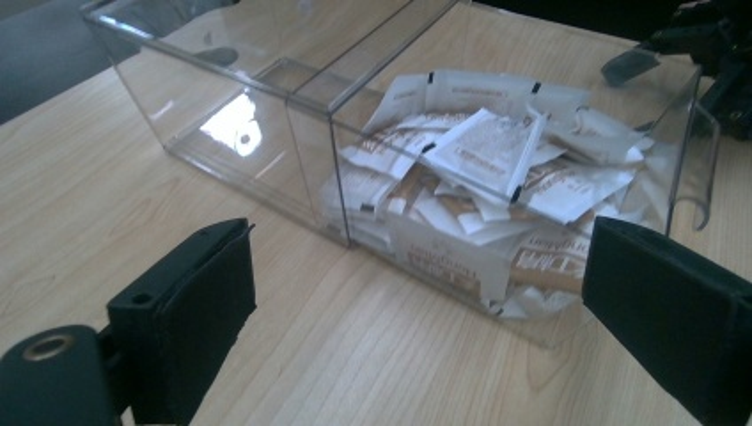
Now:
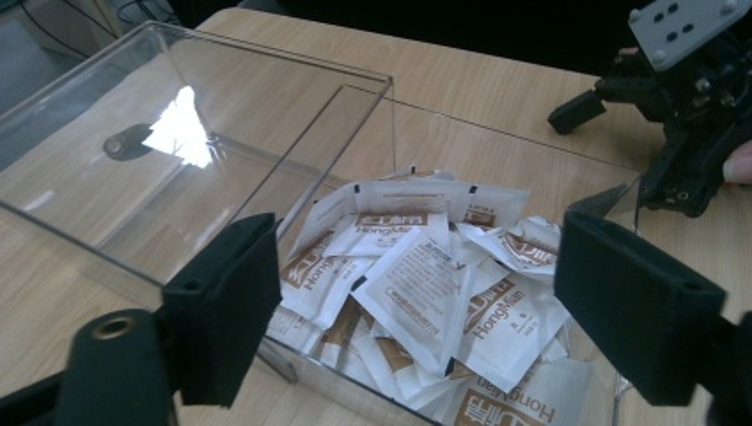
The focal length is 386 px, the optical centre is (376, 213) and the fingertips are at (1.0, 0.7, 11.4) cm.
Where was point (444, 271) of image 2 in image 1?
[511, 133]
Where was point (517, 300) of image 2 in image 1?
[571, 175]
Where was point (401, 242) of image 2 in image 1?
[469, 119]
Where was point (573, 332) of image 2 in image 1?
[626, 199]
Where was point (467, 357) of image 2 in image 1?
[527, 202]
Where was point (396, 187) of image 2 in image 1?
[467, 80]
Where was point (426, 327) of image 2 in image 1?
[493, 171]
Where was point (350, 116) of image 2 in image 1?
[431, 6]
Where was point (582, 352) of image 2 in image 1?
[633, 209]
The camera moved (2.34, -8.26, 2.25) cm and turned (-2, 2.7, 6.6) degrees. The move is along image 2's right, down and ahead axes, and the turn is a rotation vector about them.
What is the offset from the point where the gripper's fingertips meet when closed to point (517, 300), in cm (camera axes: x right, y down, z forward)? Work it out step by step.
Same point in image 1: (571, 175)
Lens distortion: small
Without the rotation = (571, 175) rotated by (2, -2.7, -6.6) degrees = (543, 142)
Disparity in y = 142 - 300 = -158 px
Pixels from centre = 142 - 213 = -71 px
Depth = (focal length * move down - pixels from centre * move ahead) / disparity = (386 * (-8.26) - (-71) * 2.25) / (-158) = (-3188.36 - (-159.75)) / (-158) = -3028.61 / (-158) = 19.2 cm
Right of the camera = (x - centre x) * depth / focal length = (517 - 376) * 19.2 / 386 = 7.0 cm
Down from the camera = (y - centre y) * depth / focal length = (300 - 213) * 19.2 / 386 = 4.3 cm
Offset = (right, down, depth) - fingertips = (7.0, 4.3, 19.2) - (1.0, 0.7, 11.4) = (6.0, 3.6, 7.8) cm
Between the fingers? no
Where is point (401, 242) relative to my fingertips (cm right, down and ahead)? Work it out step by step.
Same point in image 1: (469, 119)
Lens distortion: small
Without the rotation = (469, 119) rotated by (2, -2.7, -6.6) degrees = (439, 97)
Disparity in y = 97 - 242 = -145 px
Pixels from centre = 97 - 213 = -116 px
Depth = (focal length * move down - pixels from centre * move ahead) / disparity = (386 * (-8.26) - (-116) * 2.25) / (-145) = (-3188.36 - (-261)) / (-145) = -2927.36 / (-145) = 20.2 cm
Right of the camera = (x - centre x) * depth / focal length = (401 - 376) * 20.2 / 386 = 1.3 cm
Down from the camera = (y - centre y) * depth / focal length = (242 - 213) * 20.2 / 386 = 1.5 cm
Offset = (right, down, depth) - fingertips = (1.3, 1.5, 20.2) - (1.0, 0.7, 11.4) = (0.3, 0.8, 8.8) cm
Between the fingers? no
